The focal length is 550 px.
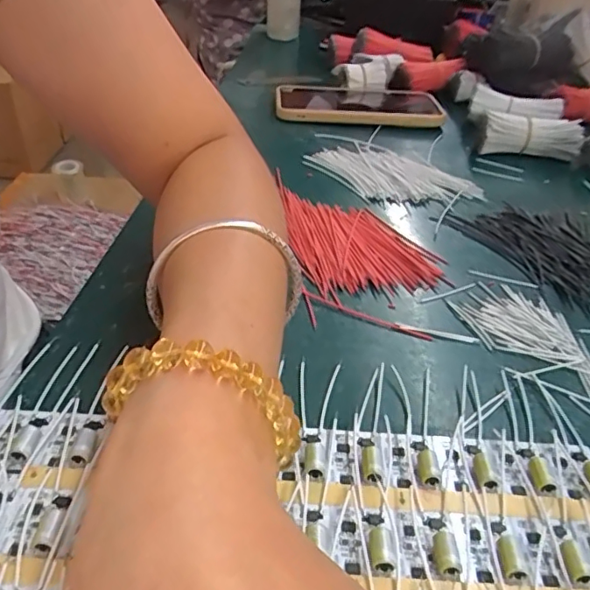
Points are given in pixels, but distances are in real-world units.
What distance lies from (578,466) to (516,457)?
0.079 feet

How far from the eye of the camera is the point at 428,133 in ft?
1.758

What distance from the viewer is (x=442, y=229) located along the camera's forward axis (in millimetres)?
389

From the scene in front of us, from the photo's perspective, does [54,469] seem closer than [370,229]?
Yes

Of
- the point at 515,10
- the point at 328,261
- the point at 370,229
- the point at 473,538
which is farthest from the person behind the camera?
the point at 515,10

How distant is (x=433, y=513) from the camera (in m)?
0.205

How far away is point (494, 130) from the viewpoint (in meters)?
0.498

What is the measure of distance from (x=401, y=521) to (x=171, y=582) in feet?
0.398

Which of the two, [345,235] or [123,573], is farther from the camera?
[345,235]

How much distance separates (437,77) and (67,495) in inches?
24.21

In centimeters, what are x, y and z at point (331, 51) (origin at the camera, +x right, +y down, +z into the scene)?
(4.5, -30.5, 69.2)

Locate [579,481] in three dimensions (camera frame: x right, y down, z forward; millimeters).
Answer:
(113, 74, 220)

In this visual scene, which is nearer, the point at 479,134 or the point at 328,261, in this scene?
the point at 328,261

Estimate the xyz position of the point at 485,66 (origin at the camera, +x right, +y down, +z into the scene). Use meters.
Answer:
(0.209, -0.250, 0.609)

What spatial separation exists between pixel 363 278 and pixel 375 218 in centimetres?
8.0

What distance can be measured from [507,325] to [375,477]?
0.440 feet

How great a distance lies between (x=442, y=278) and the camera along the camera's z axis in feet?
1.094

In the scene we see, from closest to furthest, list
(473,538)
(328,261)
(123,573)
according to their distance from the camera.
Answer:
(123,573)
(473,538)
(328,261)

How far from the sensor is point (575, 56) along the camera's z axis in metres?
0.598

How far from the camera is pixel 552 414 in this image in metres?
0.253

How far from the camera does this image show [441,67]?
0.654 m

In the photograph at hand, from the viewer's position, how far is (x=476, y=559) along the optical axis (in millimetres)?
191

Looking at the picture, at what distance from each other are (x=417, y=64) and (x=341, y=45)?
95 millimetres
